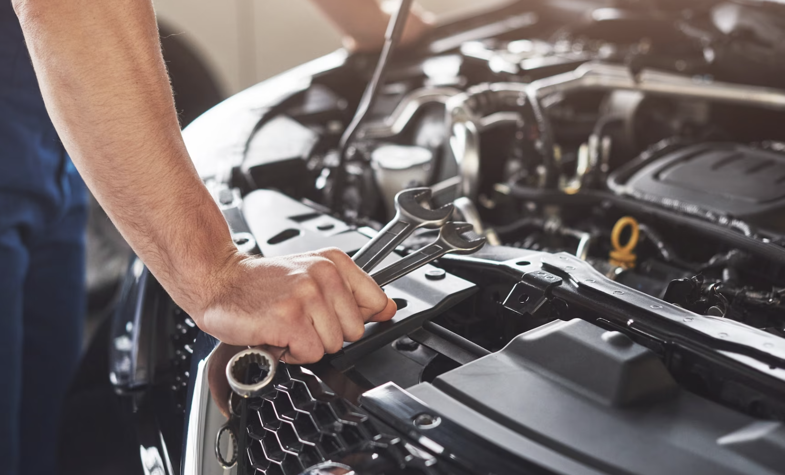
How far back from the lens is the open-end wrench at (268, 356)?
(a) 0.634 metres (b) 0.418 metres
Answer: a
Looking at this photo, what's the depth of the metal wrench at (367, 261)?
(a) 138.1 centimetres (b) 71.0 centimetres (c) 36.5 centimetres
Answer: b
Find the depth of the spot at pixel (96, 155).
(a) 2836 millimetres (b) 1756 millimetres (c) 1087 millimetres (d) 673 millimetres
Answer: d
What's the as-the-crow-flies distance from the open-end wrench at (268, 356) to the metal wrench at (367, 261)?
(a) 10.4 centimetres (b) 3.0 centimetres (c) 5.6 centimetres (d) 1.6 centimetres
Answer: a
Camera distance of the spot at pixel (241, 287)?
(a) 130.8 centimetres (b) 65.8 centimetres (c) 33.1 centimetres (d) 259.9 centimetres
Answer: b
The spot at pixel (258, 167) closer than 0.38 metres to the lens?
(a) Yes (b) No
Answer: b
